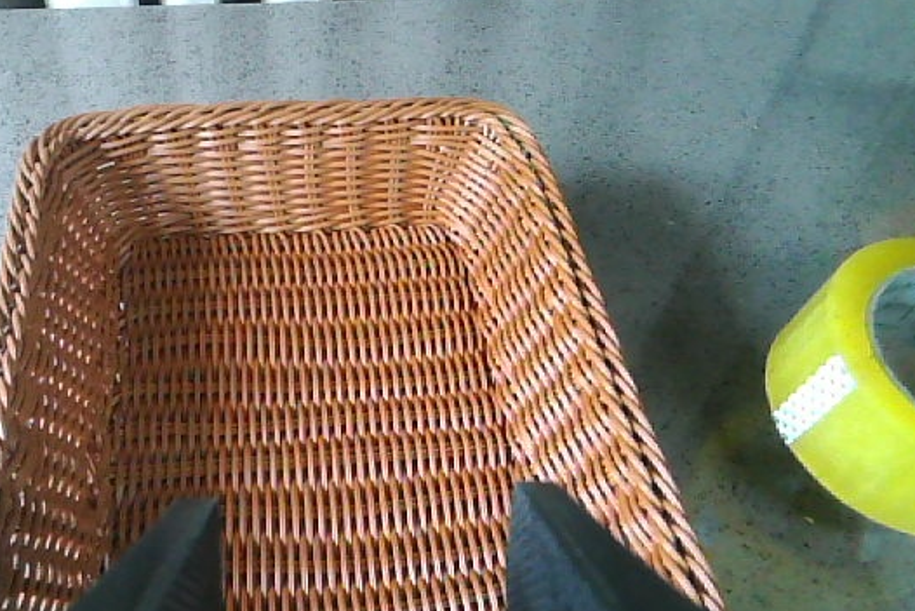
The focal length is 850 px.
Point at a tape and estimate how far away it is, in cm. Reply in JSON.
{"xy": [854, 366], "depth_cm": 31.5}
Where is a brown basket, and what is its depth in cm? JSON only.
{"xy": [324, 317], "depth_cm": 41.4}
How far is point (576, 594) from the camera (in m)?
0.09
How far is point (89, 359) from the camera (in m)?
0.37
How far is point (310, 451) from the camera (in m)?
0.36
